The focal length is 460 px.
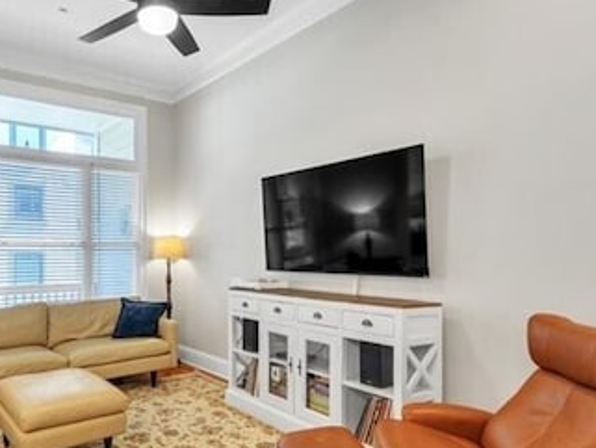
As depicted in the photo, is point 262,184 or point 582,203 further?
point 262,184

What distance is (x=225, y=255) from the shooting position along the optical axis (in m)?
4.77

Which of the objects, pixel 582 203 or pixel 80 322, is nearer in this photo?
pixel 582 203

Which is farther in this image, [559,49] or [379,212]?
[379,212]

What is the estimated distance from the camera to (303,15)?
402cm

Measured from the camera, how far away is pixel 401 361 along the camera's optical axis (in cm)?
285

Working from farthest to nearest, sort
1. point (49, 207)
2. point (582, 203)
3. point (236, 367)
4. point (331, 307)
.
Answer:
point (49, 207), point (236, 367), point (331, 307), point (582, 203)

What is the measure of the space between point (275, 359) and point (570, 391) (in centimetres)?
183

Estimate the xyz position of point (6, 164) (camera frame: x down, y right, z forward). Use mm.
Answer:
(-615, -2975, 4215)

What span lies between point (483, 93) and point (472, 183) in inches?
20.4

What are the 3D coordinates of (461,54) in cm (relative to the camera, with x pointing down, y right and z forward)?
(-101, 93, 316)

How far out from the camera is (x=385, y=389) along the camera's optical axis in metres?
2.99

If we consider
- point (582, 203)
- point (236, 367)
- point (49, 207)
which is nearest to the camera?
point (582, 203)

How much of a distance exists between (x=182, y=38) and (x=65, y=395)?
2.34m

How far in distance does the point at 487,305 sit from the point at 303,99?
2.14m

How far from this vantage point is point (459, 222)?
3113 mm

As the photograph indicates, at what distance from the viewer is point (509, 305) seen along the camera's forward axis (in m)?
2.91

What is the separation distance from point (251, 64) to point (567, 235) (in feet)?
10.00

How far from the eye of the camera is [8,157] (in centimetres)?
421

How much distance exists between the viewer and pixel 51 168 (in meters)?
4.57

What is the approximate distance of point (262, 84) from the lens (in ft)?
14.6

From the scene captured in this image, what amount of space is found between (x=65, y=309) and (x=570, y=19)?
14.0 ft

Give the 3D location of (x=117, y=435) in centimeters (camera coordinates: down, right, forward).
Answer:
(142, -121, 286)
